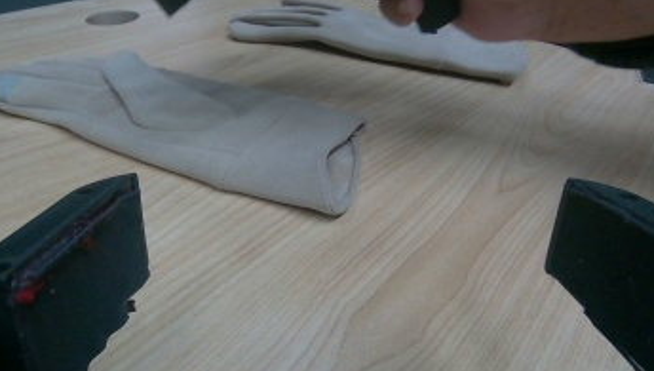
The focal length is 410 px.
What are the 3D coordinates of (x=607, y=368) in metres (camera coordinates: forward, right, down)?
(0.140, 0.092, 0.060)

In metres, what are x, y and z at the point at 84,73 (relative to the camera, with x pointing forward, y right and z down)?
(0.261, -0.159, -0.074)

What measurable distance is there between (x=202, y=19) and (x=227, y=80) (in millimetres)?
148

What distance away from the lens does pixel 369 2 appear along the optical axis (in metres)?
0.467

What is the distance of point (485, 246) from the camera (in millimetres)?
181

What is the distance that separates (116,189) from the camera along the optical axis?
3.20 inches

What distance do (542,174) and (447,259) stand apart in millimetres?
90

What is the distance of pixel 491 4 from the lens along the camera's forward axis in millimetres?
196

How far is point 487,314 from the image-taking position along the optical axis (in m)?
0.153

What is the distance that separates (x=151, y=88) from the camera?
0.812ft

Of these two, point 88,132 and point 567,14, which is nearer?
point 567,14

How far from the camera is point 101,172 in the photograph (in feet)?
0.672

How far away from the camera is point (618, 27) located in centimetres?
18.6

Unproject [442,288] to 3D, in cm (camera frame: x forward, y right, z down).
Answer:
(16.2, 4.4, 3.9)

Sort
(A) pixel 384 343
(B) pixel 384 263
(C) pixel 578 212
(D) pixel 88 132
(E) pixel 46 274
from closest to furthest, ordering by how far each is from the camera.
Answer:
(E) pixel 46 274
(C) pixel 578 212
(A) pixel 384 343
(B) pixel 384 263
(D) pixel 88 132

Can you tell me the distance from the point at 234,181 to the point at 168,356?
9.1 centimetres

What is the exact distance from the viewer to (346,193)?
20.2 cm

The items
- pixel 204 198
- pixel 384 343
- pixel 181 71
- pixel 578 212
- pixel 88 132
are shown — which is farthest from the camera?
pixel 181 71

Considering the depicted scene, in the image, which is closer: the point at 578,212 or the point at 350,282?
the point at 578,212

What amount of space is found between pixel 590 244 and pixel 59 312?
9.4 centimetres

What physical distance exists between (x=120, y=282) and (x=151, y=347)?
66mm

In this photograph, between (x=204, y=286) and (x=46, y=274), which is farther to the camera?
(x=204, y=286)

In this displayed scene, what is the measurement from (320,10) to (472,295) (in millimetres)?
313
